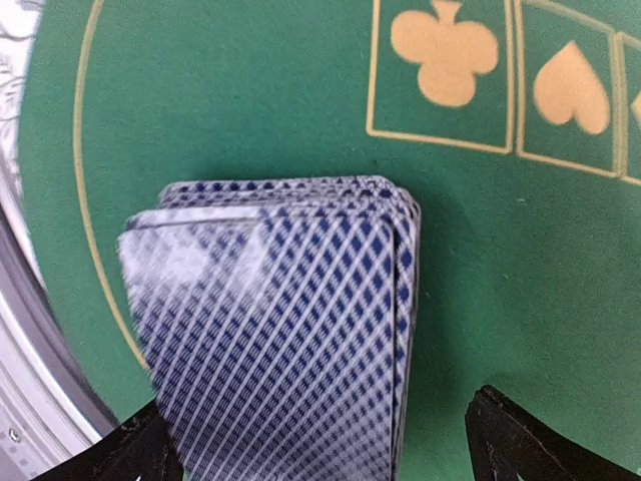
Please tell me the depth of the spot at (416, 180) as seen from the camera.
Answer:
Roughly 0.090 m from the viewpoint.
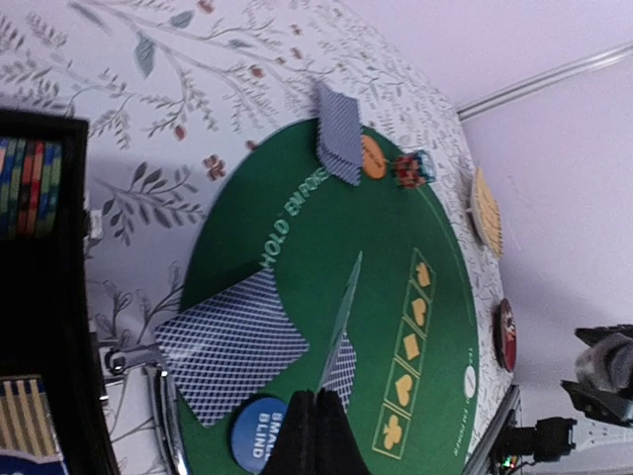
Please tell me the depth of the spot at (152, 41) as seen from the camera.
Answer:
Roughly 0.184 m from the viewpoint.
